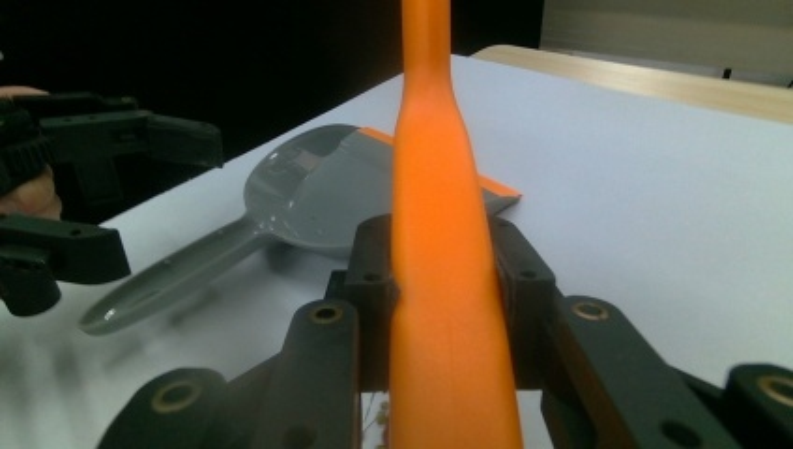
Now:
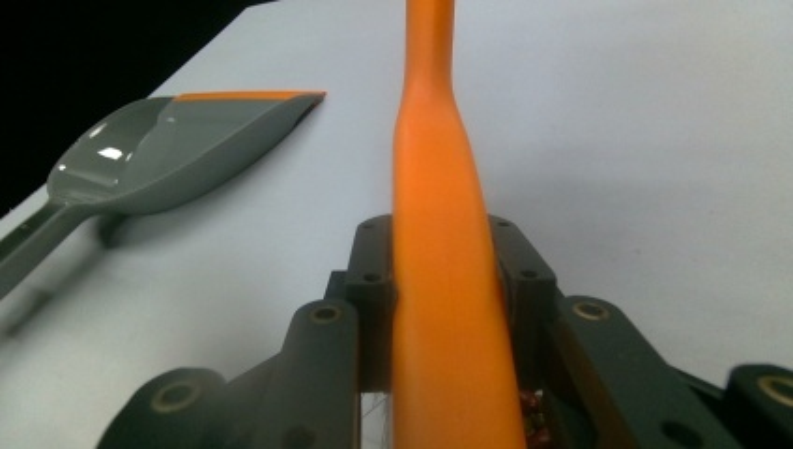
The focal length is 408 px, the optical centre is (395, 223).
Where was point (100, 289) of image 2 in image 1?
[260, 314]
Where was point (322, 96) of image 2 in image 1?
[519, 198]
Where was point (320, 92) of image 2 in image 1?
[517, 195]
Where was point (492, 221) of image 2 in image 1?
on the gripper
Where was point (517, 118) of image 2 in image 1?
[757, 338]
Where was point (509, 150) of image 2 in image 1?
hidden
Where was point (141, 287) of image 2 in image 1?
hidden
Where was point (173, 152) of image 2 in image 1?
[349, 190]
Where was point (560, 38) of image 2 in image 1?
out of view
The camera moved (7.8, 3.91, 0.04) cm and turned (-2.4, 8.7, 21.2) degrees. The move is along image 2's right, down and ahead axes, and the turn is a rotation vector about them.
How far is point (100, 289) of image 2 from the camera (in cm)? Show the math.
Same point in image 1: (260, 314)
Lens distortion: small
Without the rotation = (260, 314) rotated by (2.4, -8.7, -21.2) degrees = (233, 357)
Shift in x = 233 - 100 = 133 px
Pixels from centre = 233 - 395 = -162 px
Depth = (focal length * move right - pixels from centre * move ahead) / shift = (408 * 7.8 - (-162) * 0.04) / 133 = (3182.4 - (-6.48)) / 133 = 3188.88 / 133 = 24.0 cm
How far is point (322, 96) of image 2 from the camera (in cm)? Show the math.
Same point in image 1: (519, 198)
Lens distortion: small
Without the rotation = (519, 198) rotated by (2.4, -8.7, -21.2) degrees = (436, 151)
Shift in x = 436 - 322 = 114 px
Pixels from centre = 436 - 395 = 41 px
Depth = (focal length * move right - pixels from centre * move ahead) / shift = (408 * 7.8 - 41 * 0.04) / 114 = (3182.4 - 1.64) / 114 = 3180.76 / 114 = 27.9 cm
